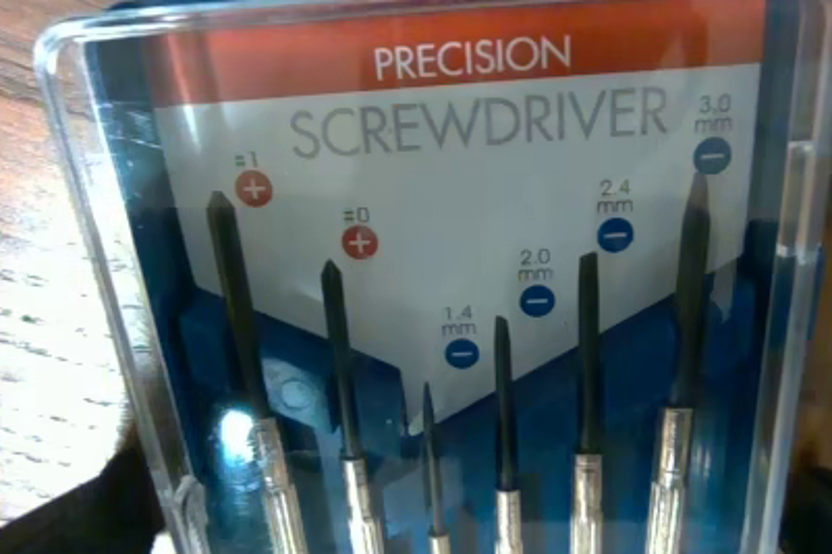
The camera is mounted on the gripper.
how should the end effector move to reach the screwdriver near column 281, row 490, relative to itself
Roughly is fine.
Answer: Left by 2 centimetres, then up by 1 centimetre, then back by 1 centimetre.
